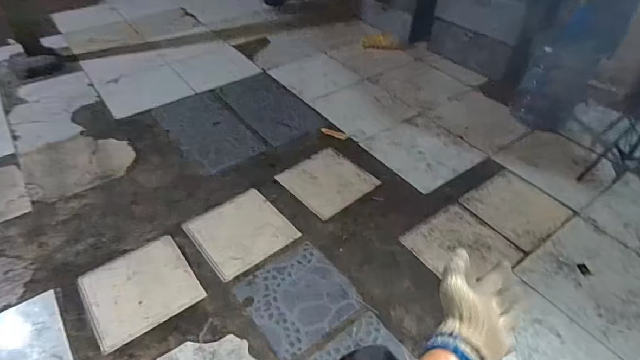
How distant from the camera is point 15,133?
183.0 cm

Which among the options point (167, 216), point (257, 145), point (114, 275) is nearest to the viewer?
point (114, 275)

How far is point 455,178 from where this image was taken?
59.87 inches

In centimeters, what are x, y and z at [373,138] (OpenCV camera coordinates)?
(24.6, -18.6, 175.9)

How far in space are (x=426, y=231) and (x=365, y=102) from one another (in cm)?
87.6

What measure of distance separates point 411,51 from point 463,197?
1.33m

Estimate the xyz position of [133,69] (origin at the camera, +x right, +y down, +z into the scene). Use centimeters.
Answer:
(-109.1, -64.4, 234.0)

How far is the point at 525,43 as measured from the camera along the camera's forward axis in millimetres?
2065

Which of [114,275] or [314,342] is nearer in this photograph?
[314,342]

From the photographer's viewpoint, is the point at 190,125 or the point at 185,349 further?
the point at 190,125

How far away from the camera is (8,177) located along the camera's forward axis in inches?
64.23

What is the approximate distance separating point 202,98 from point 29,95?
0.93 m

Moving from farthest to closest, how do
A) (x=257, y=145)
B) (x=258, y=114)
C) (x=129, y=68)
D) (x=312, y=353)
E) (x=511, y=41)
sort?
(x=129, y=68) → (x=511, y=41) → (x=258, y=114) → (x=257, y=145) → (x=312, y=353)

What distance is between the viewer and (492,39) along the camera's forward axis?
85.17 inches

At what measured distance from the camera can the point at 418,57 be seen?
244.7 cm

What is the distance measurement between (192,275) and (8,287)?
22.17 inches

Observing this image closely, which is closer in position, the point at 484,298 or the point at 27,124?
the point at 484,298

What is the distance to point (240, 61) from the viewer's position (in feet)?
7.49

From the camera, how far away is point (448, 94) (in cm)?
206.0

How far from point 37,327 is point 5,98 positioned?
60.73 inches

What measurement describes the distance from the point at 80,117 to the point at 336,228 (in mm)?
1399

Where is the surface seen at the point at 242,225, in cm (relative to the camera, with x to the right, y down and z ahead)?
(-27.4, 16.3, 138.2)

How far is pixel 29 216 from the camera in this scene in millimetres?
1444
